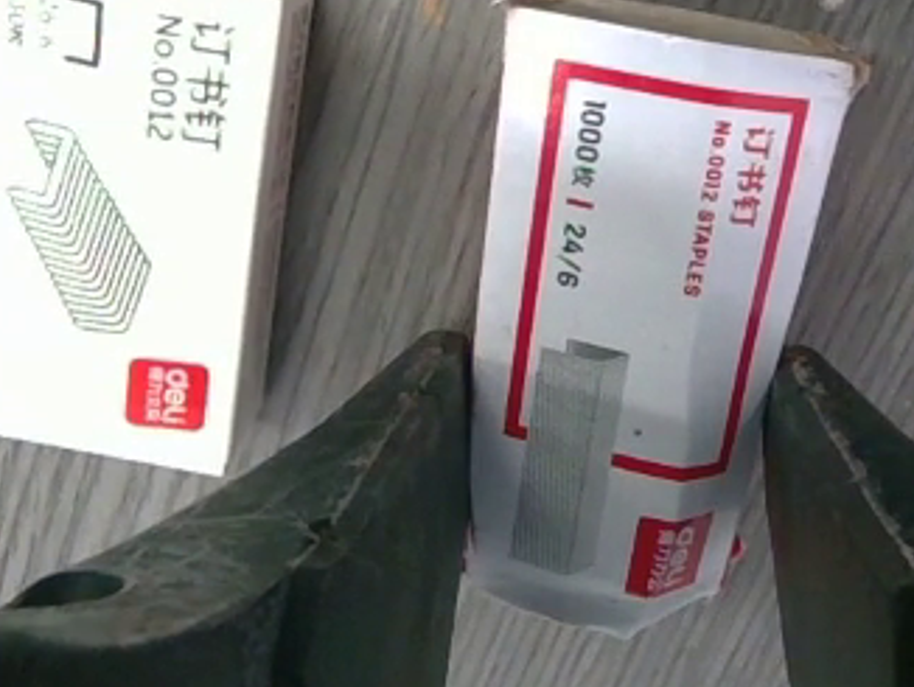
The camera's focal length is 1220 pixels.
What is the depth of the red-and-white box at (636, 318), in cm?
12.8
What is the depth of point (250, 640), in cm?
6.2
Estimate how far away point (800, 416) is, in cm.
11.8
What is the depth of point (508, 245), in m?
0.127
